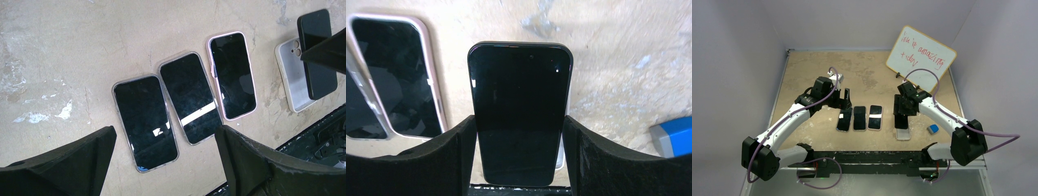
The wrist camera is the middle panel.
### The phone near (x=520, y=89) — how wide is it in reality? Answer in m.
0.070 m.

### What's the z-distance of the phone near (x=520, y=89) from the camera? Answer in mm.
127 mm.

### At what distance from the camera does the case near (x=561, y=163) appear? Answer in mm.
260 mm.

